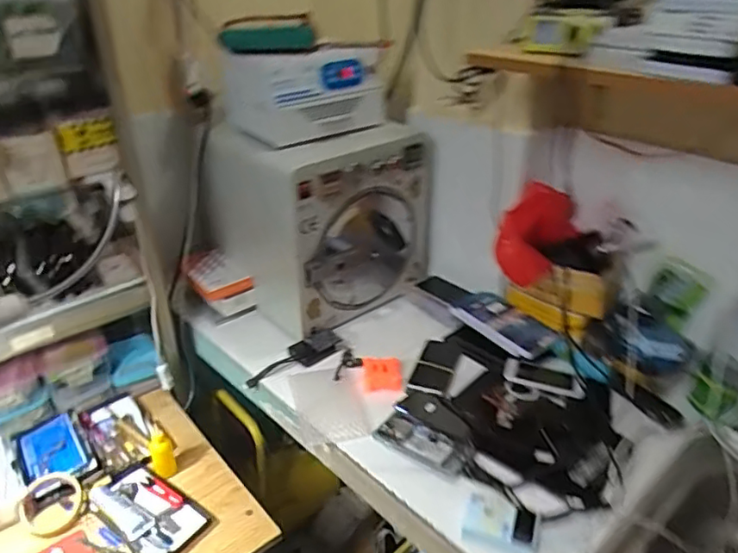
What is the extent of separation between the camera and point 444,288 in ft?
4.29

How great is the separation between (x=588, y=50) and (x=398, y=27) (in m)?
0.46

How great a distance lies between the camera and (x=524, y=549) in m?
0.75

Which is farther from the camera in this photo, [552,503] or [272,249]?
[272,249]

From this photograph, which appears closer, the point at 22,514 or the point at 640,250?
the point at 22,514

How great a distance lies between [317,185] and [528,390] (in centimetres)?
51.2

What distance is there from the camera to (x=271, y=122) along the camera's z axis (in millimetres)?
1021

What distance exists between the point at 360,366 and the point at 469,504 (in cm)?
34.1

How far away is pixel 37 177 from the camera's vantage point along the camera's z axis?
2.904ft

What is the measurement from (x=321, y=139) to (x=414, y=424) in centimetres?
53.5

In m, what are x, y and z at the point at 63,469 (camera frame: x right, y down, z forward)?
(-0.496, 0.313, 0.938)

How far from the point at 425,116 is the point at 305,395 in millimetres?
571

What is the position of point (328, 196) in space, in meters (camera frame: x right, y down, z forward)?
(-0.071, -0.140, 1.017)

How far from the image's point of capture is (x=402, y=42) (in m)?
1.11

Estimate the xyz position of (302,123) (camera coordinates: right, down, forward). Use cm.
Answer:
(-12.0, -27.5, 103.7)

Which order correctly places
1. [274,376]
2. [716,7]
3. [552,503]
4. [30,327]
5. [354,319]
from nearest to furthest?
1. [716,7]
2. [552,503]
3. [30,327]
4. [274,376]
5. [354,319]

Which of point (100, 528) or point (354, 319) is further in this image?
point (354, 319)

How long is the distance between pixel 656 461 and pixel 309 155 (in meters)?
0.77

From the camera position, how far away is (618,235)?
1.02 metres

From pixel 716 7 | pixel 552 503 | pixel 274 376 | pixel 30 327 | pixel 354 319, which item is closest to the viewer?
pixel 716 7

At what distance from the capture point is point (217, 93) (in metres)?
1.09

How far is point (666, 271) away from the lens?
100.7cm

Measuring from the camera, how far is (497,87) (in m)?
0.96
